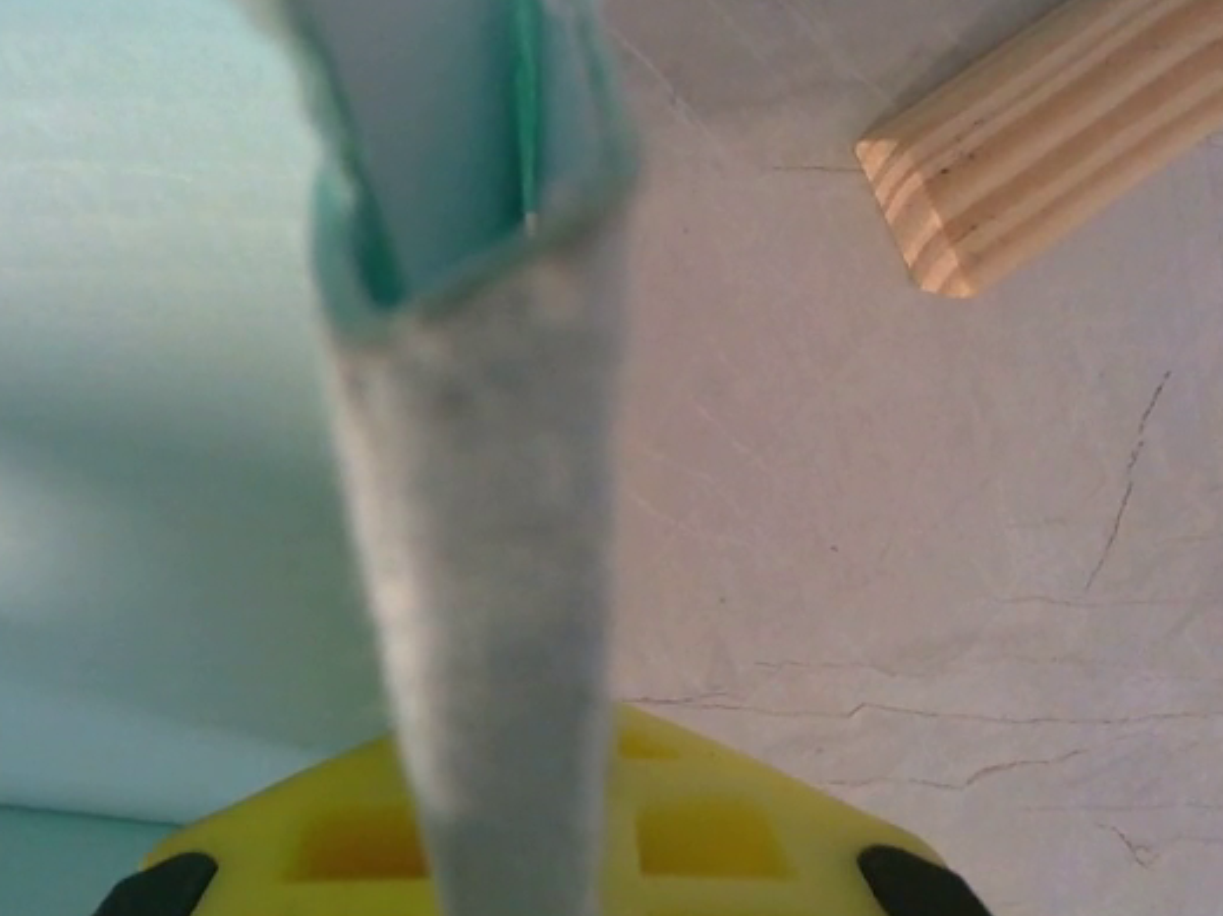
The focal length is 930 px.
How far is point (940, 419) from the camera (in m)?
0.17
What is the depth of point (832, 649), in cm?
17.6
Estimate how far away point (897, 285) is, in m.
0.16
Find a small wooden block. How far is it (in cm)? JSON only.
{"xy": [1057, 106], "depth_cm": 14.1}
